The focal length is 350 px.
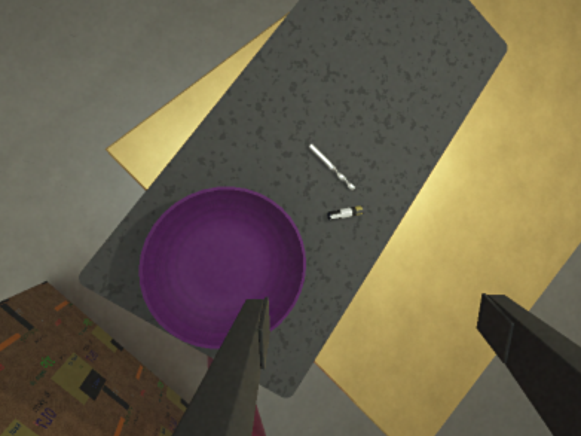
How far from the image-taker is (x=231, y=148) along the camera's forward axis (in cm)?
37.3

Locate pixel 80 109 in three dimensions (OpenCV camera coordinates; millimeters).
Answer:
(-516, -271, 911)

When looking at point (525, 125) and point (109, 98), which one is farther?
point (109, 98)

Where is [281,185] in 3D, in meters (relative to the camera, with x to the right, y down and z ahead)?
(-0.008, -0.036, 0.387)

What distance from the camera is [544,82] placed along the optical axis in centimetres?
48.4

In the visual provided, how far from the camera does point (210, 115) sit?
36.7cm

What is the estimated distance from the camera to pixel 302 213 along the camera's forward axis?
1.290ft

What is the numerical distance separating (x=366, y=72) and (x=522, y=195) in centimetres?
28.7

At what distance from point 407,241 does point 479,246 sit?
4.46 inches

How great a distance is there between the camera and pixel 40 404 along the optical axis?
572 millimetres

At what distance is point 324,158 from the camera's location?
392 millimetres

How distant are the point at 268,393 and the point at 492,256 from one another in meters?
0.814

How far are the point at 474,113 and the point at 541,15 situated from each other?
7.74 inches

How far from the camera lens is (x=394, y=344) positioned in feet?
1.396

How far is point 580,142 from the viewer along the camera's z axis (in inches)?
19.83
